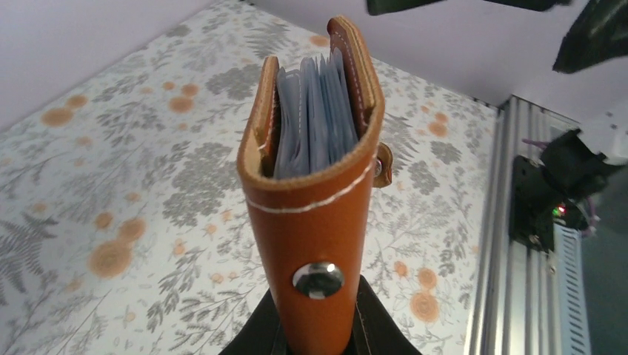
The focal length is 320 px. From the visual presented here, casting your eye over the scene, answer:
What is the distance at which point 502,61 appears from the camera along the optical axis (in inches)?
28.06

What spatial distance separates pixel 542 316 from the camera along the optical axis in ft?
1.45

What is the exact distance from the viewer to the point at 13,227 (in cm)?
38.6

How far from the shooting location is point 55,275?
364mm

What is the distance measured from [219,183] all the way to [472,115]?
54.2 centimetres

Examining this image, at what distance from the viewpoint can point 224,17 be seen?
2.408 ft

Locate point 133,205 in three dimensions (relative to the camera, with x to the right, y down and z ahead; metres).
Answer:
(-0.246, 0.039, 0.431)

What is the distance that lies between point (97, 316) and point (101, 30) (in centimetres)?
45.9

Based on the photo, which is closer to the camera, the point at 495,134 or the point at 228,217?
the point at 228,217

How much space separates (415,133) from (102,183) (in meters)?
0.53

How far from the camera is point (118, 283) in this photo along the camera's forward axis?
371 millimetres

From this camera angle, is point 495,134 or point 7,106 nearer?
point 7,106

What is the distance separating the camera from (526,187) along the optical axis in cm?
54.9

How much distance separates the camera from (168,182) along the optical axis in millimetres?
460

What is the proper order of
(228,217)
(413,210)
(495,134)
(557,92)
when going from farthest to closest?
(557,92), (495,134), (413,210), (228,217)

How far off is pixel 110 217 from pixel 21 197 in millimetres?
114

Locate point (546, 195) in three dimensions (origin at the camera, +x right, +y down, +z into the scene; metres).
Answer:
(0.373, 0.031, 0.511)
